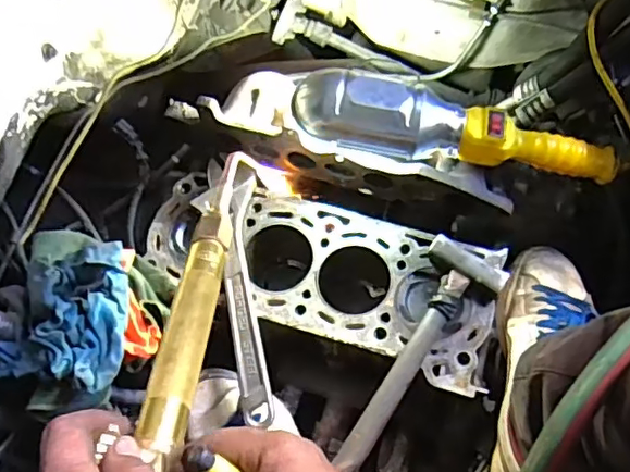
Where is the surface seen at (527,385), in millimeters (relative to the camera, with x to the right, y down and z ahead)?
(173, 122, 497)

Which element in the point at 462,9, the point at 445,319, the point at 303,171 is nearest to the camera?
the point at 445,319

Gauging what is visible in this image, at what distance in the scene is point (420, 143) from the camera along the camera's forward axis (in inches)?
22.66

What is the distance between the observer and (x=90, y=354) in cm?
55.1

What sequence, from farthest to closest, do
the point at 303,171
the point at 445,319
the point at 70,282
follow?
the point at 303,171
the point at 445,319
the point at 70,282

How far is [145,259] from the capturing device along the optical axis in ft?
2.184

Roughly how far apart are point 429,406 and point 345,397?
9.6 centimetres

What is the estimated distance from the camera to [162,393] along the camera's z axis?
358 mm

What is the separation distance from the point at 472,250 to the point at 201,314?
331mm

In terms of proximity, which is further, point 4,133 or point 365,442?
point 4,133

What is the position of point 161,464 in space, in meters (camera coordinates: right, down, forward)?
(-0.080, 0.119, 0.327)

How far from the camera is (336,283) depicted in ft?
2.403

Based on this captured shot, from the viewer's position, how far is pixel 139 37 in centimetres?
79.1

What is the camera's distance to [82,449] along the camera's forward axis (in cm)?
29.7

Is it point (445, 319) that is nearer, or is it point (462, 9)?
point (445, 319)

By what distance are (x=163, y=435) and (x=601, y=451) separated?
0.293 meters

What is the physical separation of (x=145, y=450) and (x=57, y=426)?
0.045 meters

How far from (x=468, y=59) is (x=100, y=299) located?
0.533 meters

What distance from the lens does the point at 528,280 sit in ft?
2.093

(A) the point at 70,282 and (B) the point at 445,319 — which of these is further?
(B) the point at 445,319

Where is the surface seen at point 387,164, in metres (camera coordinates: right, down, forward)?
(0.073, -0.071, 0.614)

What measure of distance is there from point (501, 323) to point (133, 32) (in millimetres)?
562

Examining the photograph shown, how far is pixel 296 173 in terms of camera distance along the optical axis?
0.672 metres
